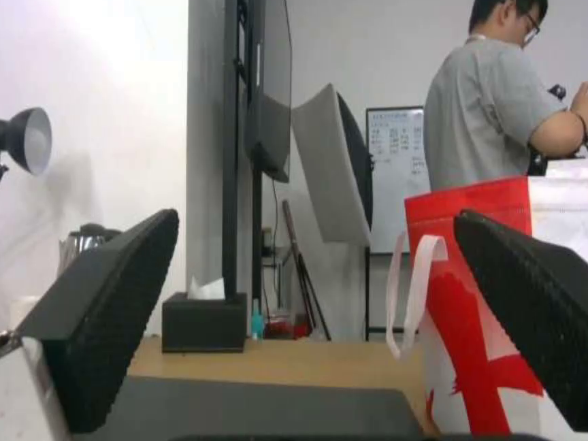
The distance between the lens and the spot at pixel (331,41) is 123 in.
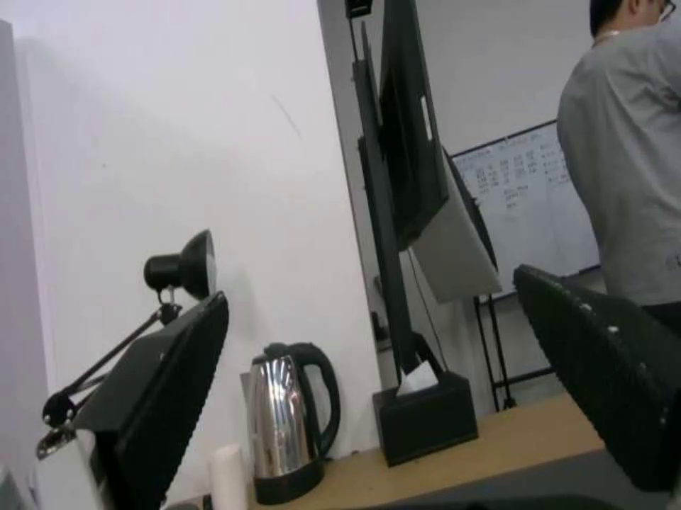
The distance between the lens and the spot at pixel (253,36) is 36 in.
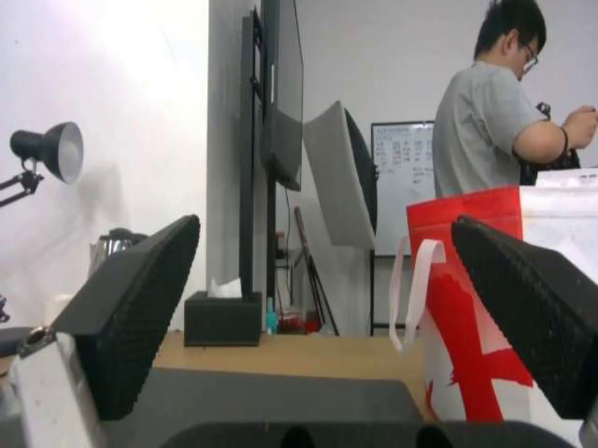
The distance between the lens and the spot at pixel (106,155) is 37 in.
